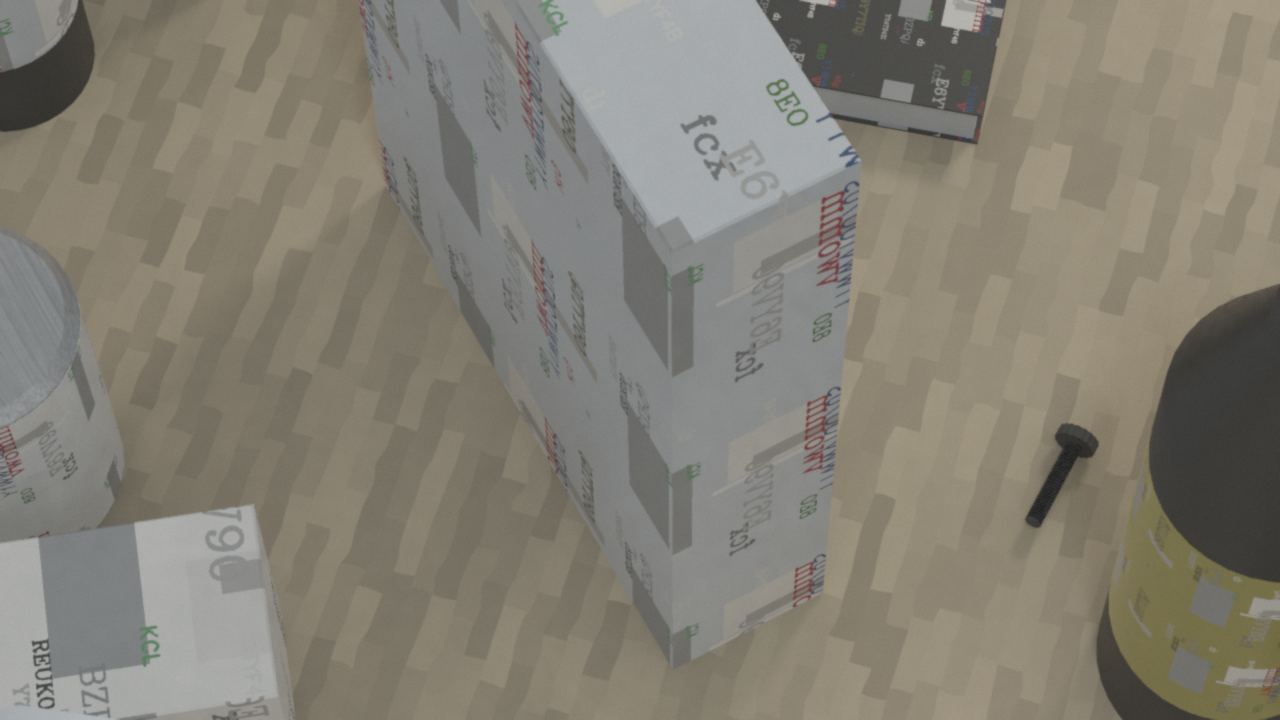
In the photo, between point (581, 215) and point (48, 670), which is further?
point (48, 670)

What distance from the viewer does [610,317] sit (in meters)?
1.043

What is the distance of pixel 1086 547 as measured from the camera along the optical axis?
1218mm

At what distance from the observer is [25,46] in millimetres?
1248

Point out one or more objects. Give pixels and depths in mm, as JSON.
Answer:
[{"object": "bolt", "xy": [1072, 449], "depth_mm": 1223}]

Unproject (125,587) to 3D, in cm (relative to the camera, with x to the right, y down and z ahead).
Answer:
(-15.5, 6.9, 111.6)

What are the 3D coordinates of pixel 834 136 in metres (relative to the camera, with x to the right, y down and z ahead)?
(0.050, -0.058, 0.956)

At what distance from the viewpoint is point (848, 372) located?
124.7 cm

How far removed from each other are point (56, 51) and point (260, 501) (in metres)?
0.173

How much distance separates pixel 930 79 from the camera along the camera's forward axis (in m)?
1.274

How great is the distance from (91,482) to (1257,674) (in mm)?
376

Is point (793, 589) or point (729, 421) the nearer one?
point (729, 421)

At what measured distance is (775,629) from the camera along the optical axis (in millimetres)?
1206

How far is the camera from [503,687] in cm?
119.8

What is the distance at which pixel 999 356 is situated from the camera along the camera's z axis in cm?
124.9

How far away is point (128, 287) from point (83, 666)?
19.8cm

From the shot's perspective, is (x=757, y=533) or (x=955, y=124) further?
(x=955, y=124)

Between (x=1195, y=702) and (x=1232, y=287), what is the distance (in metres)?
0.179
